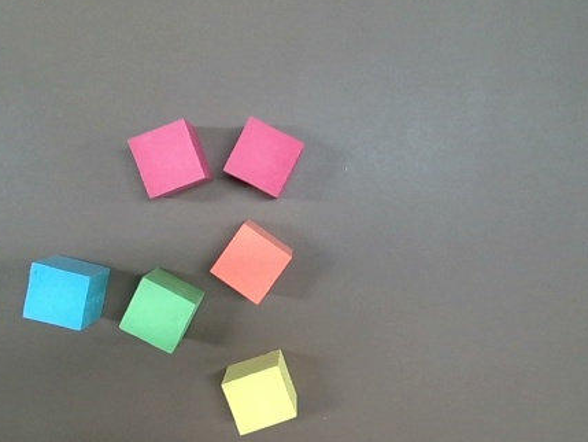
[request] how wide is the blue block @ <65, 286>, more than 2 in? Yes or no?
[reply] yes
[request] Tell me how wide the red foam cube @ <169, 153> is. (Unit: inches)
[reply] 2.6 in
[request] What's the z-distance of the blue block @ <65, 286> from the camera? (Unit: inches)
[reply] 20.8 in
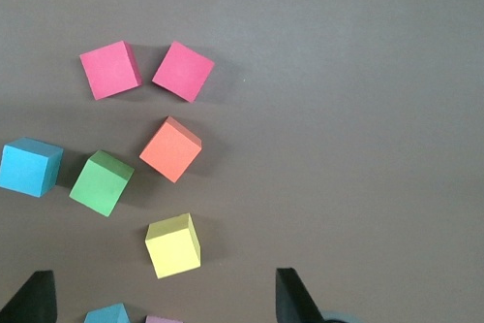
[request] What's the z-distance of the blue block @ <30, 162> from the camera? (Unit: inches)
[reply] 19.5 in
